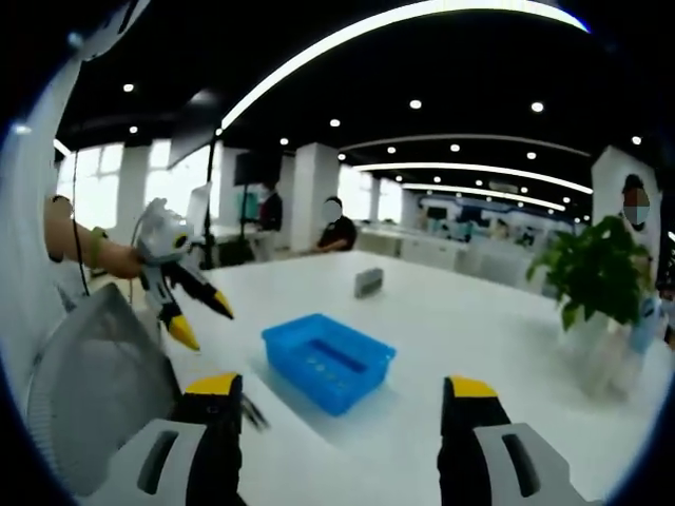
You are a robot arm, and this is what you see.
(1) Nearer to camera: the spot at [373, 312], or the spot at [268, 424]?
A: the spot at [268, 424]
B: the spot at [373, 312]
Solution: A
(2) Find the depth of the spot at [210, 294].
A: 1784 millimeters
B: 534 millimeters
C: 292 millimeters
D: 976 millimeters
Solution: C
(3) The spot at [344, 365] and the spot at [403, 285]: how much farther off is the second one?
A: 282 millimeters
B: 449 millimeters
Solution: B
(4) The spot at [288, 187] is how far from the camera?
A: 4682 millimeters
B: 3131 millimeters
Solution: A
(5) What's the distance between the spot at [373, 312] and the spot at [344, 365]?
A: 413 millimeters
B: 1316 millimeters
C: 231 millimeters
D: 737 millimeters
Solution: C
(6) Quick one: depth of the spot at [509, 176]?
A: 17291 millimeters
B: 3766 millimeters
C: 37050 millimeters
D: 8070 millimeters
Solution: B
